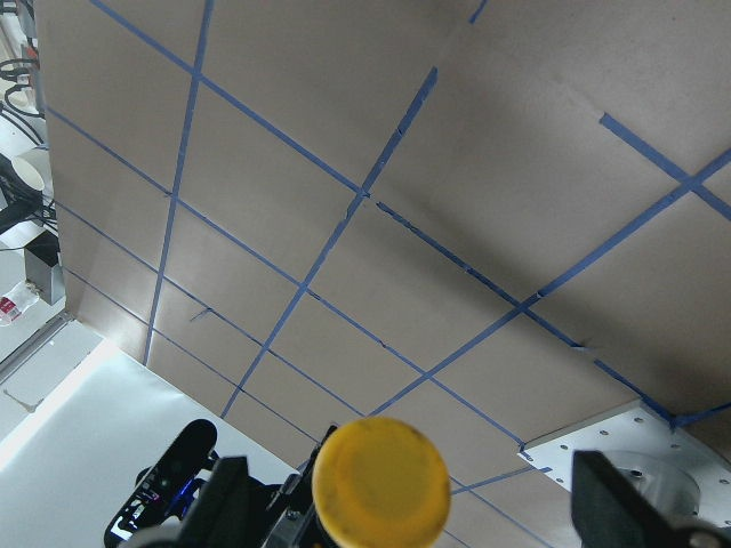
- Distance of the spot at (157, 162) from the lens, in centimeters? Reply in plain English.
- The depth of the spot at (157, 162) is 77.6 cm.
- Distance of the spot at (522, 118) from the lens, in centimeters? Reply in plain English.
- The depth of the spot at (522, 118) is 49.0 cm.
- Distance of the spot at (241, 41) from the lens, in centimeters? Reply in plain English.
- The depth of the spot at (241, 41) is 57.0 cm.
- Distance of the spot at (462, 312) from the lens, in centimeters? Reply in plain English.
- The depth of the spot at (462, 312) is 70.4 cm.
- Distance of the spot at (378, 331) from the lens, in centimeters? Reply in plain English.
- The depth of the spot at (378, 331) is 81.7 cm.
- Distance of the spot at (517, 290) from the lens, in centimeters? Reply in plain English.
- The depth of the spot at (517, 290) is 63.6 cm.
